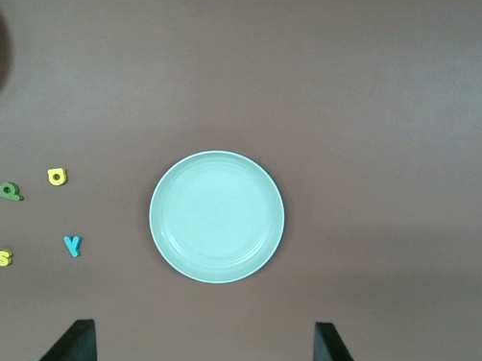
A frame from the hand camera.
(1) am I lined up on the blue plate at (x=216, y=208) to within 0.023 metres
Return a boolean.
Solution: True
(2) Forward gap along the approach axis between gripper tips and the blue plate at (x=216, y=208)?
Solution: 405 millimetres from the fingertips.
